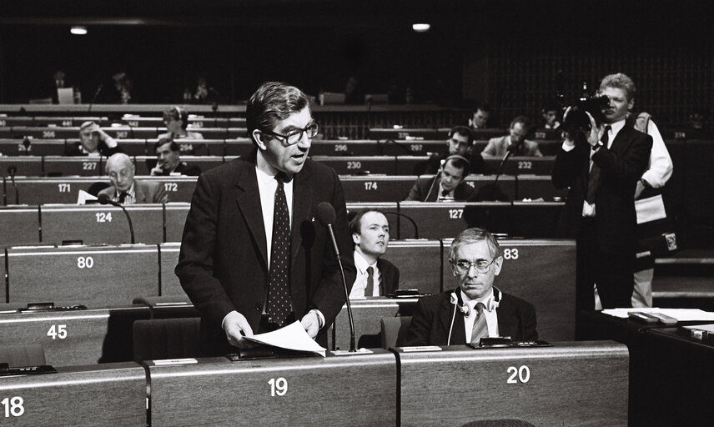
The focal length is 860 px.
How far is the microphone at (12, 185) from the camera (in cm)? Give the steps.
Edges: (11, 165), (12, 204)
Physical span across the line of sight: about 30.1 cm
Apparent span = sqrt((12 - 11)^2 + (204 - 165)^2) = 39 px
Distance = focal length * physical span / apparent span = 860 * 30.1 / 39 = 663.7 cm
